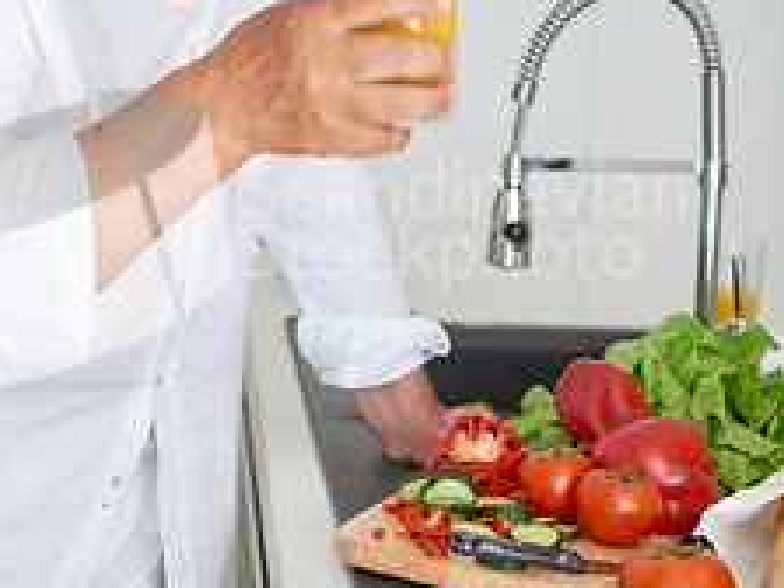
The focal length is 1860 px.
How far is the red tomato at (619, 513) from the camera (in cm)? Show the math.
Opposite edges: (576, 508), (663, 508)
Actual size parallel to the image plane: about 6.1 cm
Apparent size = 663 - 576 = 87 px
Distance from the camera = focal length * actual size / apparent size = 1860 * 6.1 / 87 = 130.4 cm
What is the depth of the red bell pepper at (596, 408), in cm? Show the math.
Opposite edges: (560, 421), (636, 380)
Actual size parallel to the image plane: about 7.1 cm
Apparent size = sqrt((636 - 560)^2 + (421 - 380)^2) = 86 px
Distance from the camera = focal length * actual size / apparent size = 1860 * 7.1 / 86 = 153.6 cm
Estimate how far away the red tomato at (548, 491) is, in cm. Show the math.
Opposite edges: (515, 472), (588, 472)
Actual size parallel to the image plane: about 5.4 cm
Apparent size = 588 - 515 = 73 px
Distance from the camera = focal length * actual size / apparent size = 1860 * 5.4 / 73 = 137.6 cm
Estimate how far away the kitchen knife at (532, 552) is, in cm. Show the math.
Opposite edges: (450, 542), (617, 571)
Actual size parallel to the image plane: about 11.5 cm
Apparent size = sqrt((617 - 450)^2 + (571 - 542)^2) = 169 px
Distance from the camera = focal length * actual size / apparent size = 1860 * 11.5 / 169 = 126.6 cm
